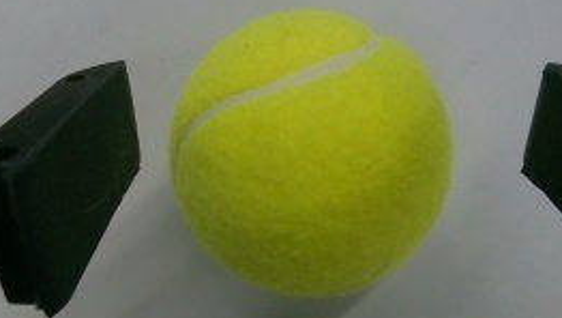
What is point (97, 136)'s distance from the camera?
8.4 centimetres

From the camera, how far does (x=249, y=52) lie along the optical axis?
9.2 cm

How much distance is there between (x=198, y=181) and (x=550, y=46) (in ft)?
0.45

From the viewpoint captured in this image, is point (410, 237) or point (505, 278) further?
point (505, 278)

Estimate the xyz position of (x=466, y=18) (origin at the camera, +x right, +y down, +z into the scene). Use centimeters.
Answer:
(6.5, -4.9, 15.8)

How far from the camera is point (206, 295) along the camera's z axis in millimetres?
137

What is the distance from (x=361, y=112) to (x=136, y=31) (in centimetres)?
9.6

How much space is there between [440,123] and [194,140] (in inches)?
2.03

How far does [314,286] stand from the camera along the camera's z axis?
0.10m

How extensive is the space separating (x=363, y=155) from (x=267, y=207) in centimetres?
2.0

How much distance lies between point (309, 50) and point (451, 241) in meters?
0.09

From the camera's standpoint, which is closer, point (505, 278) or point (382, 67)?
point (382, 67)

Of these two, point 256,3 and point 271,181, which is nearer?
point 271,181

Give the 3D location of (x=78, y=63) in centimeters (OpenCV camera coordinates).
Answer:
(-6.4, -3.0, 14.8)

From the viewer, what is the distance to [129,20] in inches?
5.96

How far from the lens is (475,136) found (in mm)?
150

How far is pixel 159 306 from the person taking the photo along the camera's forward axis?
13.6cm

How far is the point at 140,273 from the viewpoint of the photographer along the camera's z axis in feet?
0.45

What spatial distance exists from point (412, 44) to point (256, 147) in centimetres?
9.3

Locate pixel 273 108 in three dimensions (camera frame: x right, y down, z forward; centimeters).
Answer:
(-0.1, -0.9, 8.5)

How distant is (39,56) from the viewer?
0.15 metres
